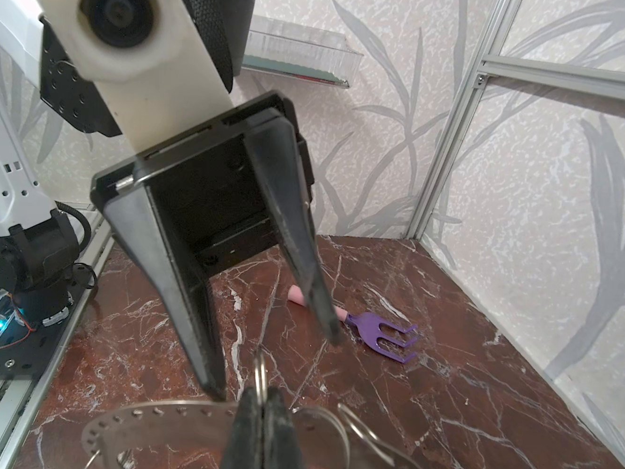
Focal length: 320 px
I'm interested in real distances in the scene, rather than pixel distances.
measured distance point [493, 277] to point [72, 6] = 77 centimeters
measured depth of point [72, 6] = 7 centimeters
estimated depth of point [493, 277] = 71 centimeters
depth to point [621, 49] = 53 centimeters
depth reading for point [15, 190] = 31 centimeters
depth at point [113, 50] = 9 centimeters
point [518, 395] depth (from camera) = 53 centimeters
point [102, 58] z distance from camera = 9 centimeters
